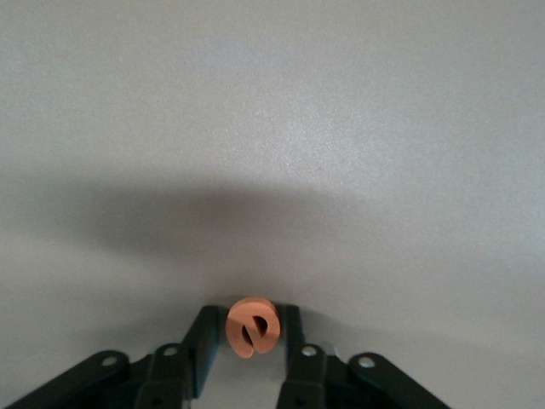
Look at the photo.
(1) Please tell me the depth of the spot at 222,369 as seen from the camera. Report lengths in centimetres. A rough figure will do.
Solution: About 16 cm
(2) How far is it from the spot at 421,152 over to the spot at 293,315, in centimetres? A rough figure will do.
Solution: About 10 cm
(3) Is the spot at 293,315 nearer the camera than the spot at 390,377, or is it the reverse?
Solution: The spot at 390,377
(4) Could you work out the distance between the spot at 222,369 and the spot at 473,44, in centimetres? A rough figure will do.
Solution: About 19 cm
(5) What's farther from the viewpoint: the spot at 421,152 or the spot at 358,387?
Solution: The spot at 421,152
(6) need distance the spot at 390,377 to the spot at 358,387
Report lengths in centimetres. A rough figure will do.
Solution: About 1 cm
